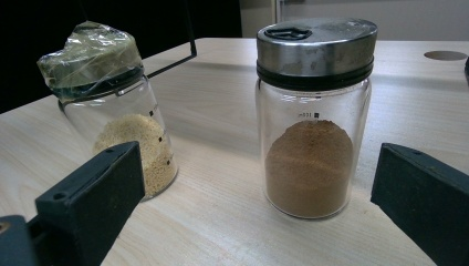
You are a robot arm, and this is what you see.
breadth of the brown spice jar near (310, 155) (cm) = 4.7
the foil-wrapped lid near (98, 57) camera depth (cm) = 13.0
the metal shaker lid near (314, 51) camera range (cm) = 9.6
